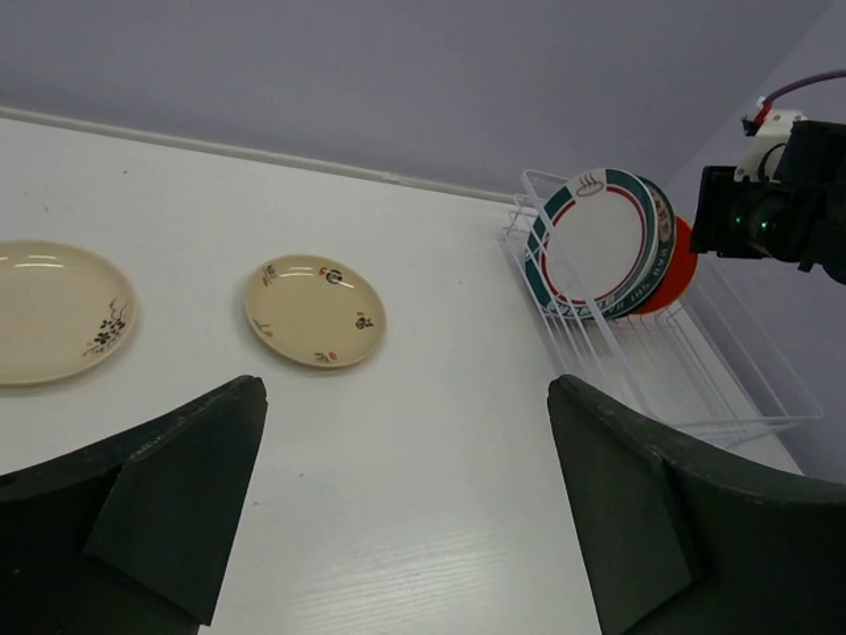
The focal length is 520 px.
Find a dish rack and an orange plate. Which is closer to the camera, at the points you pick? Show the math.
Dish rack: at (694, 364), depth ~ 79.4 cm
Orange plate: at (682, 265), depth ~ 66.8 cm
Comparison: 66.8 < 79.4
Answer: orange plate
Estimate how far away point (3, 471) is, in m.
0.355
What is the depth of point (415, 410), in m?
0.529
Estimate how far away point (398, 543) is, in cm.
43.6
